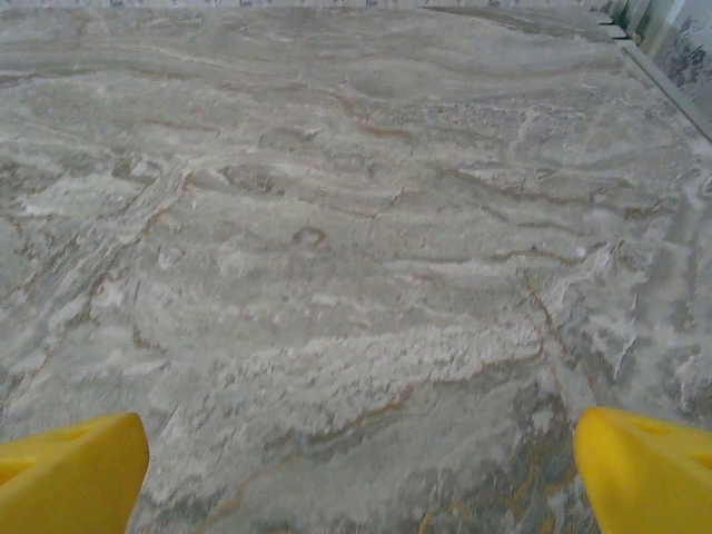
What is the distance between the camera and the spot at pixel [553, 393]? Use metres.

0.156 m

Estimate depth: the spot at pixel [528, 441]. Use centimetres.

14.5 cm

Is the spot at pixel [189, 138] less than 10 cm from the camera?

no

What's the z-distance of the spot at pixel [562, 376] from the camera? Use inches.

6.3 in

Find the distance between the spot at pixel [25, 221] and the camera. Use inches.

8.0 in

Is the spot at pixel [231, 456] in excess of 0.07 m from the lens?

yes

